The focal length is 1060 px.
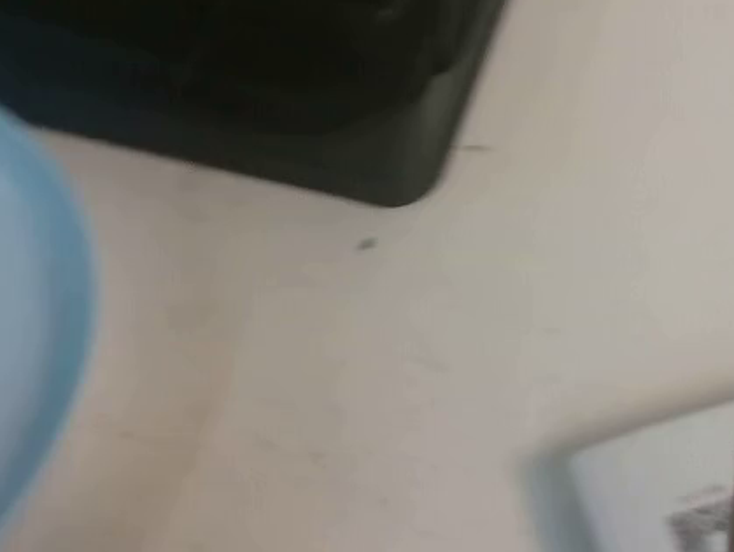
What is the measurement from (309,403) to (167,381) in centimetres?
4.1

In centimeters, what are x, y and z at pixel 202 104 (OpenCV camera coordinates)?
(-5.0, -5.2, 32.3)

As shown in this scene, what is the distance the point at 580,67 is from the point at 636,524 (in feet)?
0.529

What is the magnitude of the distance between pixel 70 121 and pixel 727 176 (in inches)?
8.24

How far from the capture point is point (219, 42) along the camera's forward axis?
1.060 ft

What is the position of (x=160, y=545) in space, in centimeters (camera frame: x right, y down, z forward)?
(-5.4, 7.0, 27.9)

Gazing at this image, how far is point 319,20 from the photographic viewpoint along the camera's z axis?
1.068 feet

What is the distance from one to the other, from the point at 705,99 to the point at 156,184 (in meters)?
0.181

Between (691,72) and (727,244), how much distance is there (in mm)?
68

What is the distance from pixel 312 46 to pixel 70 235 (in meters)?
0.094

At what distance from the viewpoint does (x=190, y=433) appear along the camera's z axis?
0.969ft

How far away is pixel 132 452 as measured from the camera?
293 millimetres

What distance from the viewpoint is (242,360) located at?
1.006 ft

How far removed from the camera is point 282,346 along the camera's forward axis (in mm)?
309

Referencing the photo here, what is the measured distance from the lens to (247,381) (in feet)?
0.994

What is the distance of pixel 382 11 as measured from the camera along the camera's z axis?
1.066ft

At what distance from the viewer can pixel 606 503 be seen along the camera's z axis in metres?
0.275

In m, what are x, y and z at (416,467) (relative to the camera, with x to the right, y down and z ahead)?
(0.013, 0.052, 0.287)
